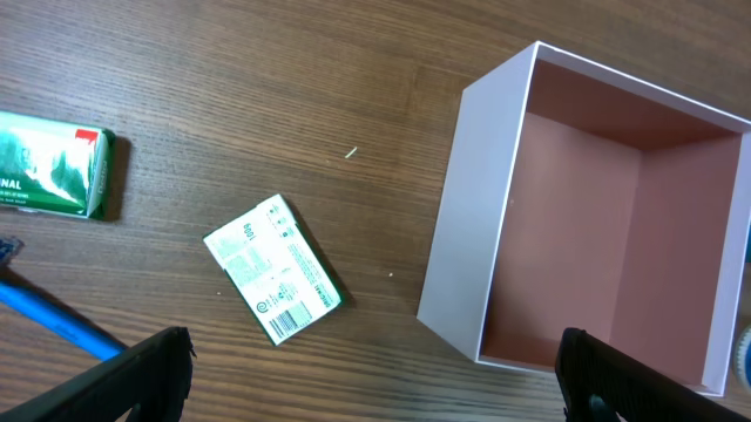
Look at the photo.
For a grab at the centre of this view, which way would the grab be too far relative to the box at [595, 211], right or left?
Left
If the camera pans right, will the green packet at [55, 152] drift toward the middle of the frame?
No
